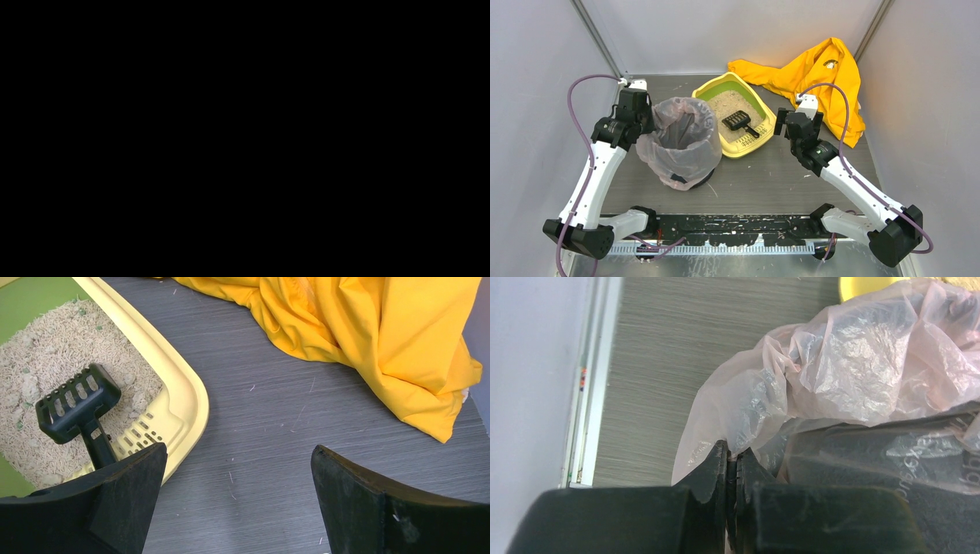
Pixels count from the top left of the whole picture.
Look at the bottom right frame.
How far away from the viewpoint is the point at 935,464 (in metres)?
0.16

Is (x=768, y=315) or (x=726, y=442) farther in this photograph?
(x=768, y=315)

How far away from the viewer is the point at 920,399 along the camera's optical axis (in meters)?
0.14

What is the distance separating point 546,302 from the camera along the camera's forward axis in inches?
14.69

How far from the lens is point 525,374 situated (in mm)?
361

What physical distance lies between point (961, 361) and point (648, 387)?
0.38 meters

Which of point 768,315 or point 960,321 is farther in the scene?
point 768,315

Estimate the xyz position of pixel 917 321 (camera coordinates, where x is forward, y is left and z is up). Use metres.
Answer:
(0.131, -0.097, 0.051)

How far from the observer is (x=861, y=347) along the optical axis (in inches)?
4.97

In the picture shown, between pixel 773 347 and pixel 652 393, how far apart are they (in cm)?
31.5

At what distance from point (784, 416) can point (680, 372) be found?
30.9 centimetres

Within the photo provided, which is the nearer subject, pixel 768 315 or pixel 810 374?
pixel 810 374

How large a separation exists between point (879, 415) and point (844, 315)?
54 mm

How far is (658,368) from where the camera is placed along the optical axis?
404 mm

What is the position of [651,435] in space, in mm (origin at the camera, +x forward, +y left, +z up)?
(408, 136, -29)

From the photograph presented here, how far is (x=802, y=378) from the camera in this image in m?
0.12

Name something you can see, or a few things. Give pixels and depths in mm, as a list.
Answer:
- plastic bag (848,364): 126 mm

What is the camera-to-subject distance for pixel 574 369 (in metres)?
0.45
